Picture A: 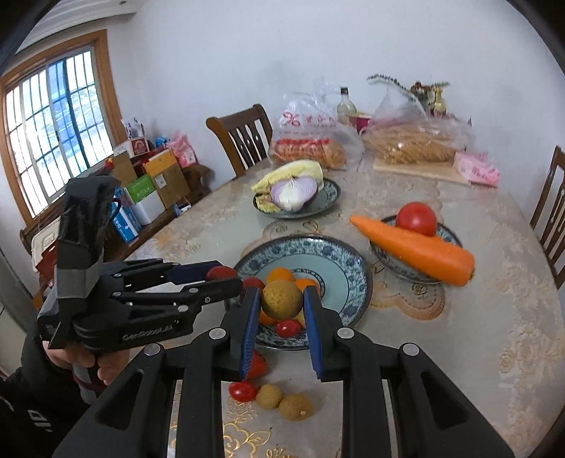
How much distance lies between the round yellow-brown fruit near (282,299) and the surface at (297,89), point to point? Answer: About 49.0 inches apart.
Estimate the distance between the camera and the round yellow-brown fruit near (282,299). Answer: I'd estimate 4.3 inches.
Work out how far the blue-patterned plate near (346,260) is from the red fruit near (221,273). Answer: I'd say 6.3 inches.
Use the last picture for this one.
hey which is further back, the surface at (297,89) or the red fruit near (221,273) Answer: The surface at (297,89) sits farther back.
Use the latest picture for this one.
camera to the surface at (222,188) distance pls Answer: The surface at (222,188) sits about 22.7 inches away.
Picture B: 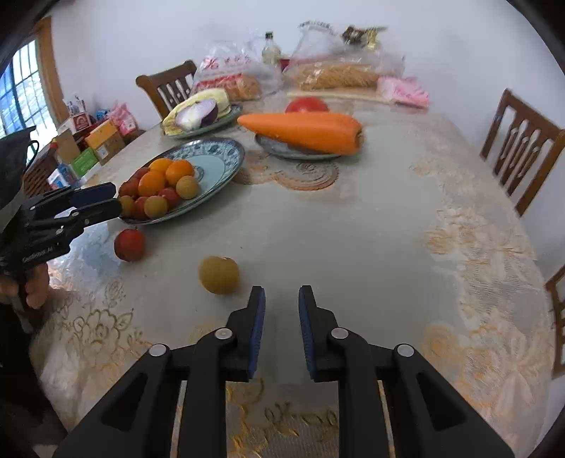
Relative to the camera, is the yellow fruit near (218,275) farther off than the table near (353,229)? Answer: no
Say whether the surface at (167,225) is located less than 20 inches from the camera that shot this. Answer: yes
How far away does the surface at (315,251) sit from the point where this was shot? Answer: 6.3 inches or so.
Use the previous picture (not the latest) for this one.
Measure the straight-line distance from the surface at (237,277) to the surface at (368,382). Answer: They're about 6.0 inches apart.
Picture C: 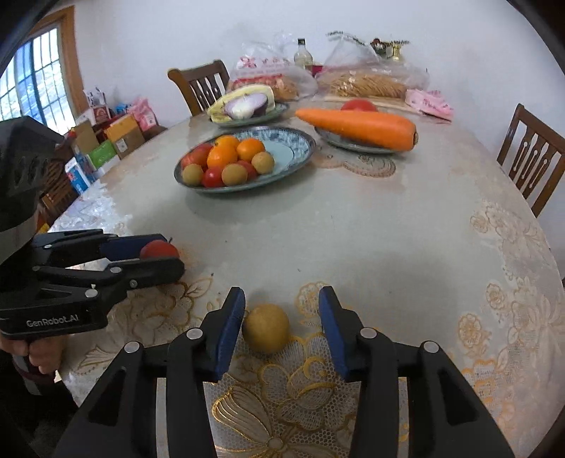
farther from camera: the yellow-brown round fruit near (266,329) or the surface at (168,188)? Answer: The surface at (168,188) sits farther back.
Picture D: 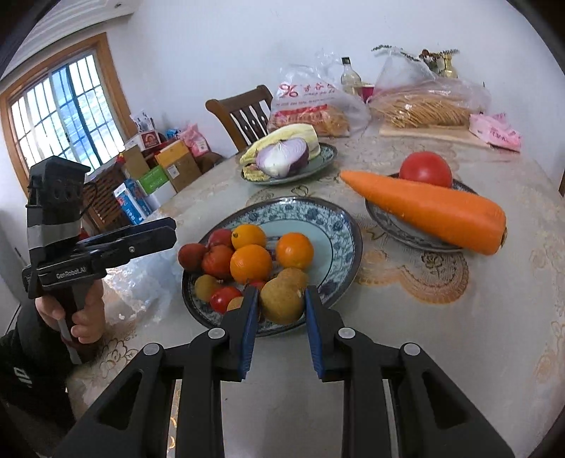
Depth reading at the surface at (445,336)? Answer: Close to 4.3 inches.
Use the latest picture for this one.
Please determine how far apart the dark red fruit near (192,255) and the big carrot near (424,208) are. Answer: They're about 7.9 inches apart.
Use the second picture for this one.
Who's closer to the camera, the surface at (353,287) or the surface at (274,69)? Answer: Looks like the surface at (353,287).
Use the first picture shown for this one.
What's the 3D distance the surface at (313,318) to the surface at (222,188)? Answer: Approximately 21.6 inches.
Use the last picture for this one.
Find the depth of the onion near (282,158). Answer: About 12.2 inches.
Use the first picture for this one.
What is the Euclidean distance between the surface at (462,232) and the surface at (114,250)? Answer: About 74.8 inches.
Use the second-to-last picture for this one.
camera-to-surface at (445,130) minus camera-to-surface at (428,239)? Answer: Around 8.2 inches deeper.
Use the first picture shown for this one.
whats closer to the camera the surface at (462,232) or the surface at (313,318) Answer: The surface at (313,318) is in front.
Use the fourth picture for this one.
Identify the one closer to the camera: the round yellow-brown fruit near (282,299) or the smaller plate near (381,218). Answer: The round yellow-brown fruit sits closer.
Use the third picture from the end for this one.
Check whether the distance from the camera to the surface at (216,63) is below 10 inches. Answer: no
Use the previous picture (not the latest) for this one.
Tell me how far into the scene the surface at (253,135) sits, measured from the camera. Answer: That's 12.0 inches.
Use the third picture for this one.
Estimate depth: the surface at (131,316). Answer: Depth: 5.0 inches.
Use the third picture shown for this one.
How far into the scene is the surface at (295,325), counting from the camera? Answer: Estimated at 4.7 inches.
